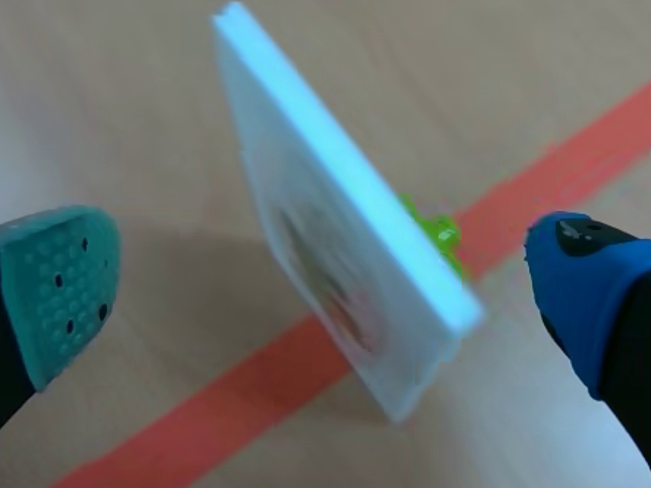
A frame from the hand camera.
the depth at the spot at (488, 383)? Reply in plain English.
6.6 inches, roughly.
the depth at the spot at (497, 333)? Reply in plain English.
6.8 inches, roughly.
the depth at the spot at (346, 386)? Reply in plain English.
6.7 inches, roughly.
